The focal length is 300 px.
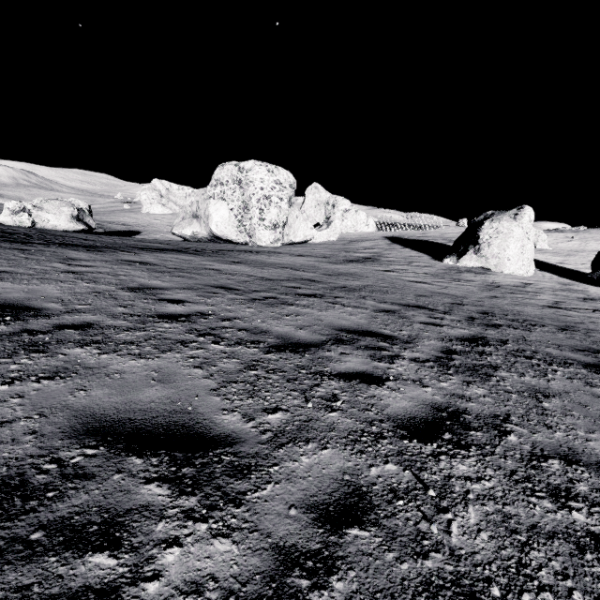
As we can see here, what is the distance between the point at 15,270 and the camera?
6645 millimetres

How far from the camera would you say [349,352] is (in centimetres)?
455

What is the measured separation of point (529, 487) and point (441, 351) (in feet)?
10.2

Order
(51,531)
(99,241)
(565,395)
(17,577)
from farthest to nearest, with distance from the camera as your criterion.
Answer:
(99,241) → (565,395) → (51,531) → (17,577)

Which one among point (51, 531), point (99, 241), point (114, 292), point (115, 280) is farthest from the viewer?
point (99, 241)

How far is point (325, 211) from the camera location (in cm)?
4588

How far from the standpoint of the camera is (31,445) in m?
2.04

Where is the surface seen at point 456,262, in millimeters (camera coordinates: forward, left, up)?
(22828, -11878, 2818)

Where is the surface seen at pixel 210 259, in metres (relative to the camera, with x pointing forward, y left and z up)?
(13.42, 4.01, 1.82)

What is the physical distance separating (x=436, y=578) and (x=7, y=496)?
2.37m

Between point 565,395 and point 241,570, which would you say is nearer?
point 241,570

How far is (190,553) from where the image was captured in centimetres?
151

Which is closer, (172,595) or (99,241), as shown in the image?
(172,595)

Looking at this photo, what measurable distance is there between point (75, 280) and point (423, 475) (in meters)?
7.35

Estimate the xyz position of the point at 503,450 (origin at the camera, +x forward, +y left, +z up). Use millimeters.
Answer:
(2715, -1845, -1362)

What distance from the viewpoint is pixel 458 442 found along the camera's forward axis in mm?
2732

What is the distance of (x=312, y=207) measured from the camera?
47.7m

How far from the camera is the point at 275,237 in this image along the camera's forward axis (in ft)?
88.7

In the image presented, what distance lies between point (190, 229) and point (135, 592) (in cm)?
3013

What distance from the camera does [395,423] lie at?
2.90 meters

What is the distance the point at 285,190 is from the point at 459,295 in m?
18.8

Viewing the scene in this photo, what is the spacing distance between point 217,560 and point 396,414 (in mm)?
2087

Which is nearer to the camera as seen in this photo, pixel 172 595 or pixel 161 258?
pixel 172 595
